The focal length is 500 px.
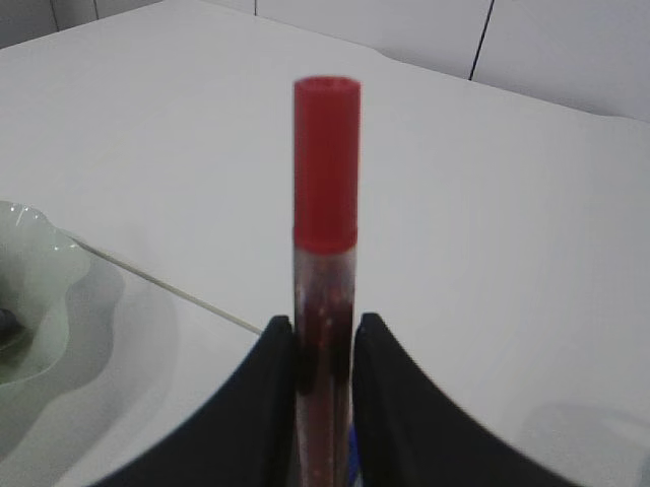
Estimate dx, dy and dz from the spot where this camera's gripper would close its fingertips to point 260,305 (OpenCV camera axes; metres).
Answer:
(-0.049, 0.037, 0.257)

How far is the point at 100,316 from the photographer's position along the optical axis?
358 mm

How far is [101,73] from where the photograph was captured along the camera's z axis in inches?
26.45

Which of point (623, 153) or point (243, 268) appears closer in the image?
point (243, 268)

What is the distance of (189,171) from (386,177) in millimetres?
205

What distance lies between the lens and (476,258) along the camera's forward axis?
439 mm

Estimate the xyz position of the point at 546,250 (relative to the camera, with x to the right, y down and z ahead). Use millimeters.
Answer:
(200, 24, 456)

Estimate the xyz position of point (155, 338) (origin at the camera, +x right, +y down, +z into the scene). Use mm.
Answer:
(-119, 79, 347)

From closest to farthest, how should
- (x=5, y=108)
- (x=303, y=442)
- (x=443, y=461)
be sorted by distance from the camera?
(x=443, y=461)
(x=303, y=442)
(x=5, y=108)

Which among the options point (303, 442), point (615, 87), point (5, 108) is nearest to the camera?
point (303, 442)

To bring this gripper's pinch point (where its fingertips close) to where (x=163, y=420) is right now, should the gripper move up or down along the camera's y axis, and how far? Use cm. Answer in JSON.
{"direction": "down", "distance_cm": 9.3}

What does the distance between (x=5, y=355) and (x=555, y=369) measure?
1.204 feet

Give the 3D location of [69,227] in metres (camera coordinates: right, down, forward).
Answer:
(-0.220, 0.003, 0.429)

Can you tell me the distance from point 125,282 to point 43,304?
6.2 cm

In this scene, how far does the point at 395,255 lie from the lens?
43.5cm

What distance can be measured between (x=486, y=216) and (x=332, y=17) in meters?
0.51

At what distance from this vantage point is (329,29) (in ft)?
2.81

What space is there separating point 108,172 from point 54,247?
17.1 centimetres

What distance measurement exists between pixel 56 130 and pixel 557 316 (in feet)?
1.74

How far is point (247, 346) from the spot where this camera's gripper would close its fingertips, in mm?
240

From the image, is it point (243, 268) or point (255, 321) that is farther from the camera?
point (243, 268)

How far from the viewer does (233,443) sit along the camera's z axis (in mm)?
69

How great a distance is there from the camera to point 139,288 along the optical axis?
0.38 metres

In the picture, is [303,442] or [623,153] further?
[623,153]

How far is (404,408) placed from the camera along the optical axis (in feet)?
0.26

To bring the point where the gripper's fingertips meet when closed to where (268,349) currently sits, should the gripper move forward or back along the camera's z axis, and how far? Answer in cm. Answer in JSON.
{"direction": "back", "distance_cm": 2.4}

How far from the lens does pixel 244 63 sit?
2.413 feet
